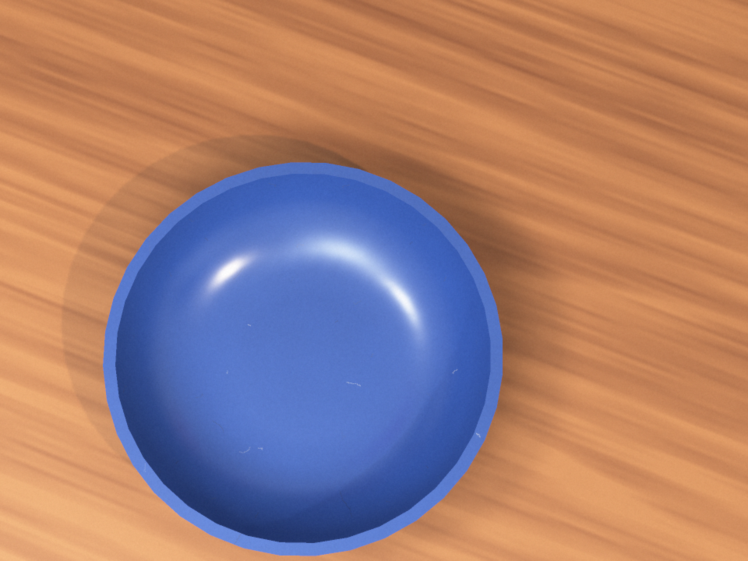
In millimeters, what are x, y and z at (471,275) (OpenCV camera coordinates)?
(24, -1, 334)

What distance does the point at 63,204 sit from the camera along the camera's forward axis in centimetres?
36.3

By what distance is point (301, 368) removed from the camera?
1.144ft

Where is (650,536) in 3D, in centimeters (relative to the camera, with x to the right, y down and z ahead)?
(7.0, 6.5, 34.3)

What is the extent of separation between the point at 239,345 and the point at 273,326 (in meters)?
0.01

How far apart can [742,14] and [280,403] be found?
167 mm

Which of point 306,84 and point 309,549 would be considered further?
point 306,84

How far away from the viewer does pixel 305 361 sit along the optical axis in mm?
349

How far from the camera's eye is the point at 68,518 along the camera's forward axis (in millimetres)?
344

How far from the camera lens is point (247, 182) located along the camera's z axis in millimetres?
340

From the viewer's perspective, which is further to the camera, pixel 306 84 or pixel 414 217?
pixel 306 84

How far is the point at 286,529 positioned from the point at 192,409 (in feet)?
0.13

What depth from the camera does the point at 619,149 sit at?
367 millimetres

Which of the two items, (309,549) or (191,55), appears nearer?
(309,549)

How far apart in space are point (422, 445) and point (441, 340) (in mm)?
27

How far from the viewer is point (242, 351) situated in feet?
1.15

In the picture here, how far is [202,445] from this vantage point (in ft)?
1.12

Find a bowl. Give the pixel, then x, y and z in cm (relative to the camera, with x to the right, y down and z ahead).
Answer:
[303, 358], at (-1.8, 2.0, 34.9)
